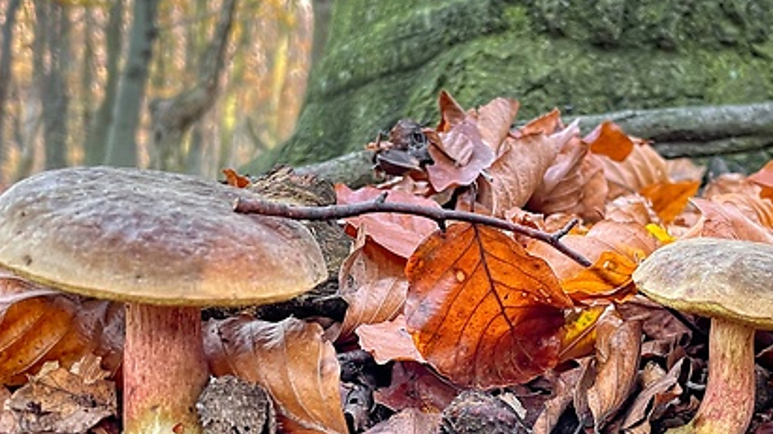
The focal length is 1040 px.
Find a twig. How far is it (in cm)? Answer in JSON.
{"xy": [407, 207], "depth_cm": 27.0}
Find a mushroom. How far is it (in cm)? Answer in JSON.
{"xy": [157, 284], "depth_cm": 23.0}
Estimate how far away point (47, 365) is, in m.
0.278
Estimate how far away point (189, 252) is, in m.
0.236
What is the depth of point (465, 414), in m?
0.281
